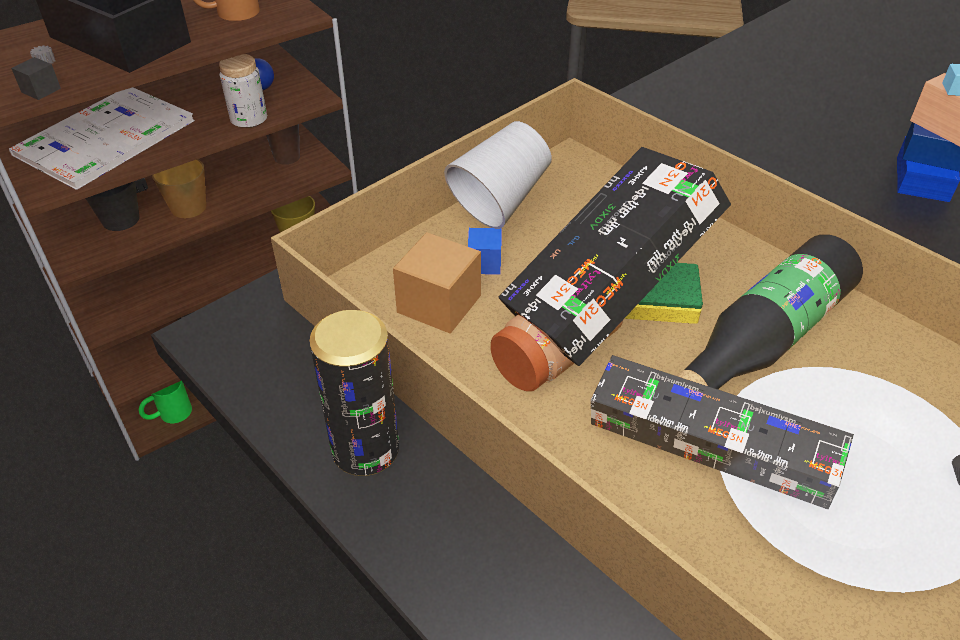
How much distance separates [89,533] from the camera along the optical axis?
1625 mm

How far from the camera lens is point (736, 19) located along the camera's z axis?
2.139 m

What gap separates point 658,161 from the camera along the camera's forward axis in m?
0.713

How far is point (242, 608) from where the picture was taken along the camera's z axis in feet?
4.984

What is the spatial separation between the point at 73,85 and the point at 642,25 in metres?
1.381

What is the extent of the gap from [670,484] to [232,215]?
1119 millimetres

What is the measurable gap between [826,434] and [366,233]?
0.450 meters

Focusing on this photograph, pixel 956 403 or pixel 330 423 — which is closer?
pixel 330 423

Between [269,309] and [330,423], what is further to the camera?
[269,309]

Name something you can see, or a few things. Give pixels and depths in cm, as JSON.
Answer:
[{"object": "bottle", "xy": [777, 311], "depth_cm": 70.7}, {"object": "cup", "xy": [499, 172], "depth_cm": 77.8}]

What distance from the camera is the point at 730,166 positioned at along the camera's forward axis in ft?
2.778

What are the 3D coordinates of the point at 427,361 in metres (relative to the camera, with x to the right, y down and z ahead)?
(-0.040, 0.031, 0.647)

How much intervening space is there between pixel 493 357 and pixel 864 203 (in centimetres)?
46.7

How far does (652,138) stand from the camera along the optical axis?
0.903m

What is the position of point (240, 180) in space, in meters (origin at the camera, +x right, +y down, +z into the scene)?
(-0.454, -0.264, 1.627)

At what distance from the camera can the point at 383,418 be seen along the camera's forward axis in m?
0.624

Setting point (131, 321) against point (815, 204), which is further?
point (131, 321)

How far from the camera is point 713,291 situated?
31.86 inches
